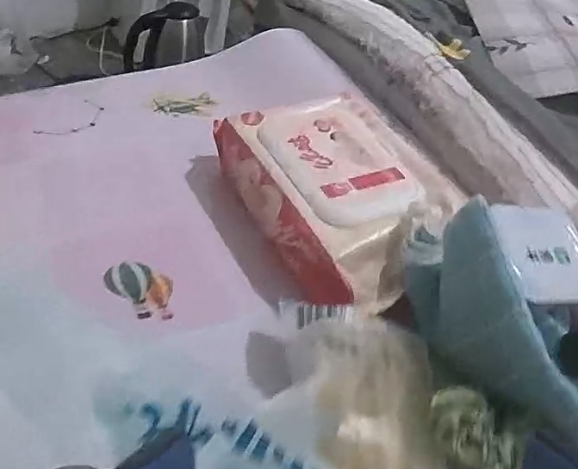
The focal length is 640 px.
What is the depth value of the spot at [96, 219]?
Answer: 420 mm
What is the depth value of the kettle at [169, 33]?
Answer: 1441 mm
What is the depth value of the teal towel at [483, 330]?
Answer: 314 mm
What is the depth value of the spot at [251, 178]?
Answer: 422 mm
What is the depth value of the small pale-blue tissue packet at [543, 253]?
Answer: 322 mm
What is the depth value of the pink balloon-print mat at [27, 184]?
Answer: 443 mm
